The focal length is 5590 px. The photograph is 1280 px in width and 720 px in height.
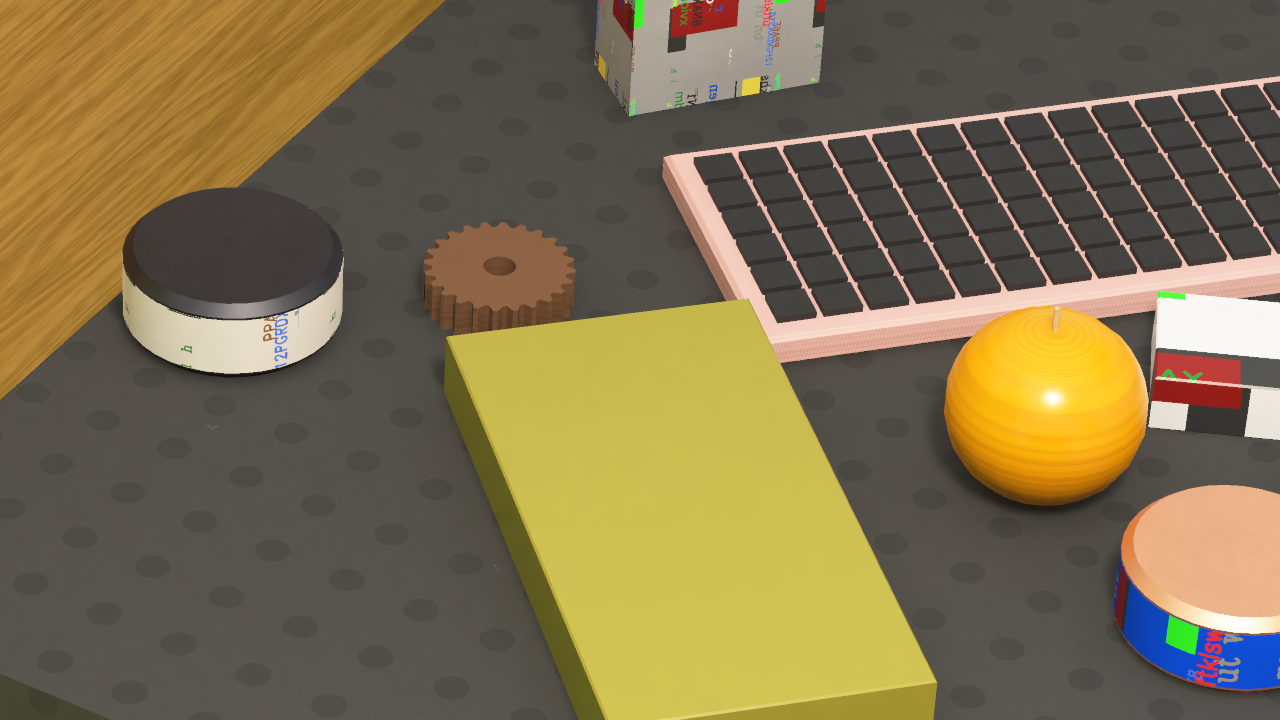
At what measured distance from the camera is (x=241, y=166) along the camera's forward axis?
9.165 ft

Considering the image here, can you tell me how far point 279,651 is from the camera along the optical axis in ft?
6.607

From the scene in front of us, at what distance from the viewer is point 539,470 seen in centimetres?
206.1

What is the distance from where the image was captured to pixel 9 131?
256.8 cm

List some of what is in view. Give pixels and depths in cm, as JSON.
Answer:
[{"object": "can", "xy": [232, 282], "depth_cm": 213.3}]

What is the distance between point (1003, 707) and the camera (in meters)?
2.009

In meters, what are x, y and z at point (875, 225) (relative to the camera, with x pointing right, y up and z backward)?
(0.093, 0.053, -2.217)

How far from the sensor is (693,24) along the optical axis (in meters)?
2.282

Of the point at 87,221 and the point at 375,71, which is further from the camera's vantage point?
the point at 87,221

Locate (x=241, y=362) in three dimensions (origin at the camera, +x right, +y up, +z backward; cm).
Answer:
(-15.2, -0.1, -213.4)

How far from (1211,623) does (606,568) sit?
21.8 cm

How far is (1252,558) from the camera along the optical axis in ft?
6.656

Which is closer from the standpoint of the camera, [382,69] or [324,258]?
[324,258]

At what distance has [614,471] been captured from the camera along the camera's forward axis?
2063 mm

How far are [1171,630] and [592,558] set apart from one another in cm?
21.0

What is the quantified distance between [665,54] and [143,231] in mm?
251

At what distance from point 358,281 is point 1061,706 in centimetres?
35.7

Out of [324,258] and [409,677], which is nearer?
[409,677]
